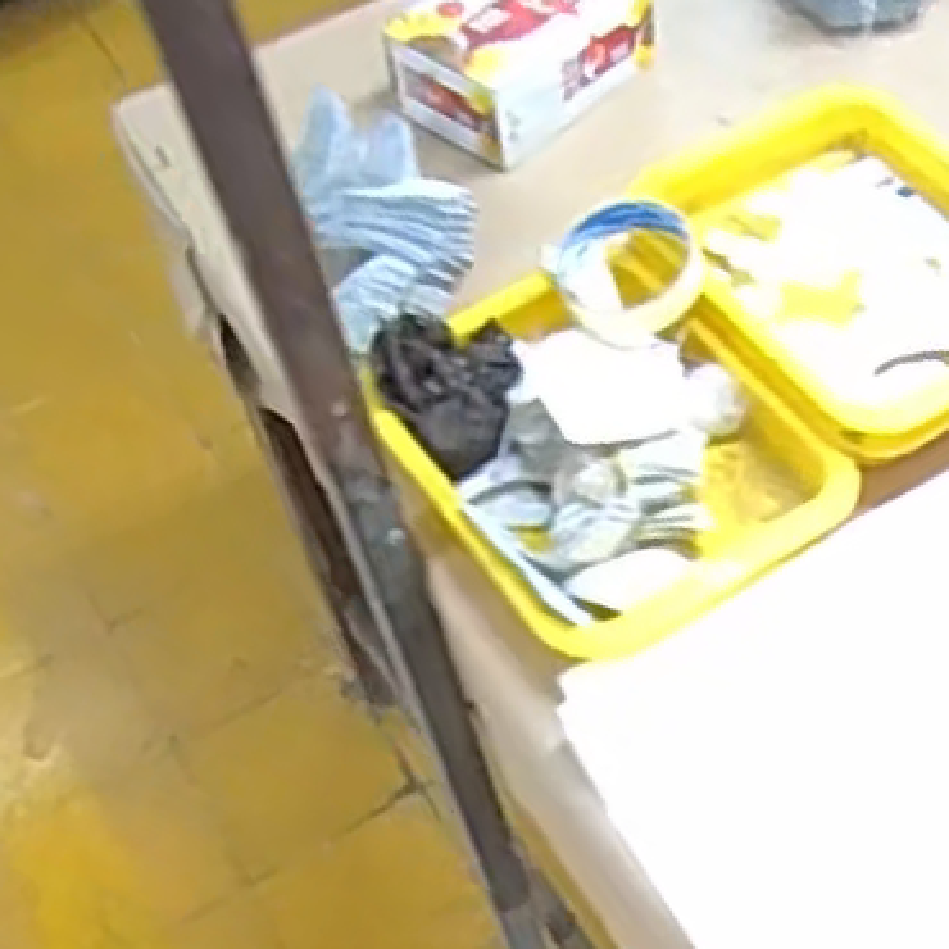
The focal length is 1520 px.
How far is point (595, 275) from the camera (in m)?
0.88
